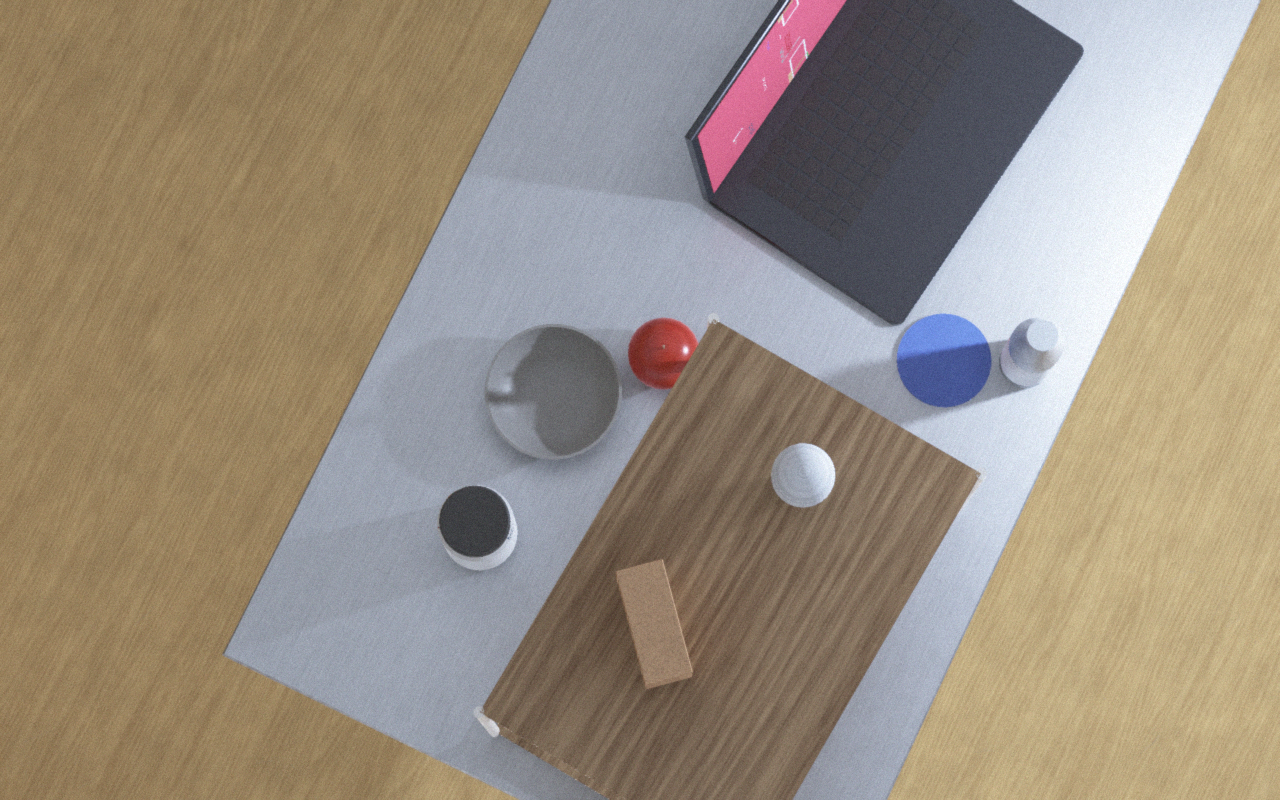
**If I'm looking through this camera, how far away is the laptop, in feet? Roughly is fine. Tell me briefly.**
Around 11 feet.

